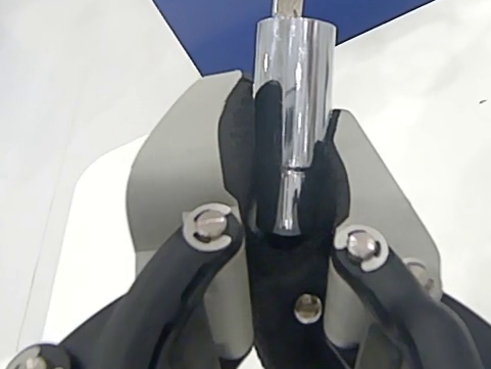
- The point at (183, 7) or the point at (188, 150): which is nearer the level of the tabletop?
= point at (183, 7)
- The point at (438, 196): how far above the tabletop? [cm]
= 0.0
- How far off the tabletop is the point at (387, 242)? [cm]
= 27.0
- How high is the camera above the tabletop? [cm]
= 34.5
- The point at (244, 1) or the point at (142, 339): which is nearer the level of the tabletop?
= point at (244, 1)
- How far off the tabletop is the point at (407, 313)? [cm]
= 27.1
